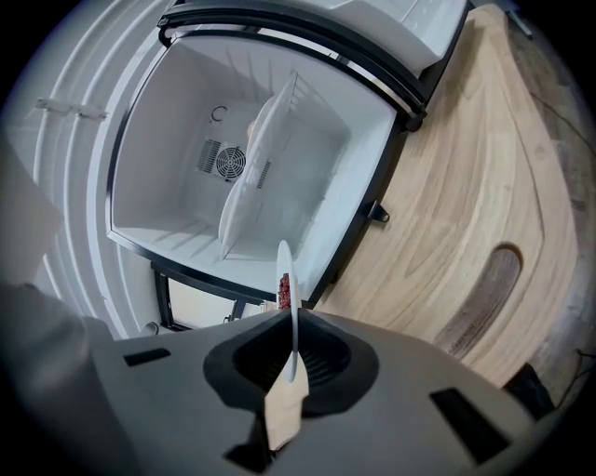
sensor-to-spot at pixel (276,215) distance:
16in.
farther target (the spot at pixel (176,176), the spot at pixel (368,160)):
The spot at pixel (176,176).
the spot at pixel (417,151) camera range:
6in.
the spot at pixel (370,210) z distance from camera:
8in.
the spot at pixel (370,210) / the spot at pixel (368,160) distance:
3in.
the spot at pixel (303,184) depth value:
15in.
